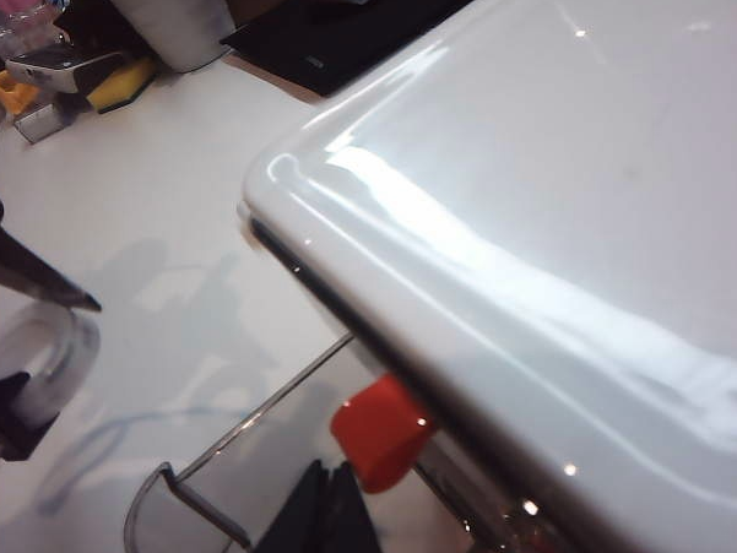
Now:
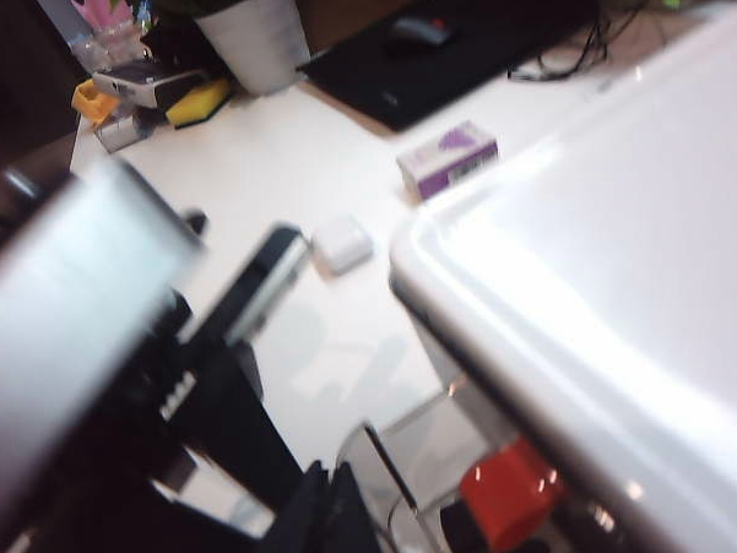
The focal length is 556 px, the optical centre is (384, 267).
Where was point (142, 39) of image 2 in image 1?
[56, 22]
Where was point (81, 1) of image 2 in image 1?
out of view
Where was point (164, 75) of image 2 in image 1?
[83, 58]
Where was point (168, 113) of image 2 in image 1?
[89, 97]
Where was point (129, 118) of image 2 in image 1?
[49, 105]
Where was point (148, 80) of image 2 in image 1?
[66, 64]
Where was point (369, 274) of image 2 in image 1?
hidden
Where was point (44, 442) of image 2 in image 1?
out of view
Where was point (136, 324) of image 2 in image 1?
out of view
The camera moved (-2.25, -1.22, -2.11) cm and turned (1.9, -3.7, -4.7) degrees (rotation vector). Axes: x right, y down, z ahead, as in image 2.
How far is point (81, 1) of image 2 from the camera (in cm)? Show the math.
In image 1: out of view, so can't triangulate
Depth ≈ 165.8 cm
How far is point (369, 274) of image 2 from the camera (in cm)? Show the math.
In image 1: hidden, so can't triangulate
Depth ≈ 43.0 cm
